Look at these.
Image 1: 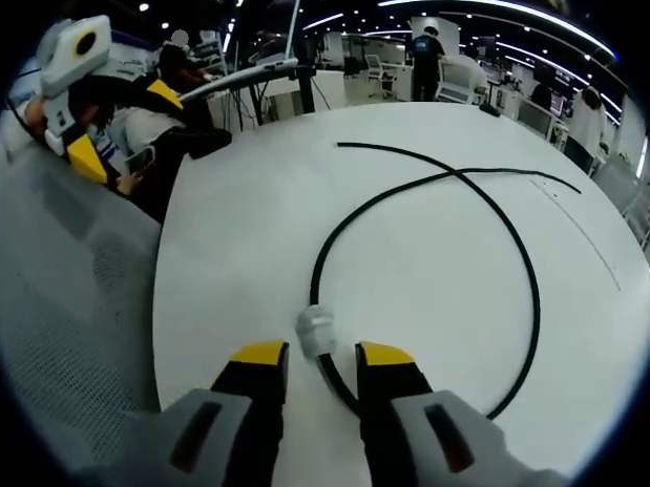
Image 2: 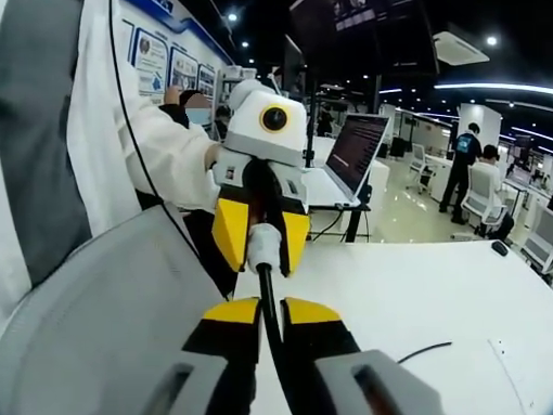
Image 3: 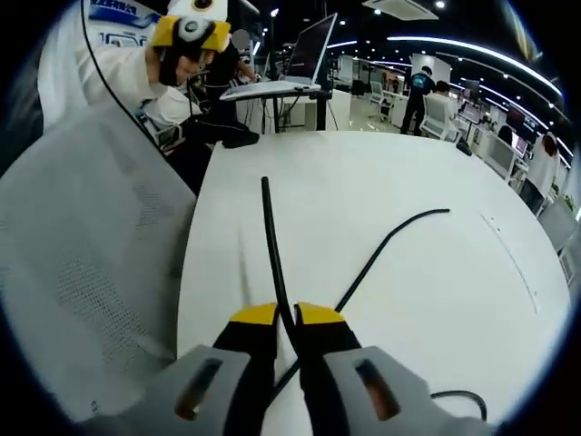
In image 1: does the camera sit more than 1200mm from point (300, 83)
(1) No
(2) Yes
1
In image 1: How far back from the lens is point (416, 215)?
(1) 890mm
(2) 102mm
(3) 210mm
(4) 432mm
3
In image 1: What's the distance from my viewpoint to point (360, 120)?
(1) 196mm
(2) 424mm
2
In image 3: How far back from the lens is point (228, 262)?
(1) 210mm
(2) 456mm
1
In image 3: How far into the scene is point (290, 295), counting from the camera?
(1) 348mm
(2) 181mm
2
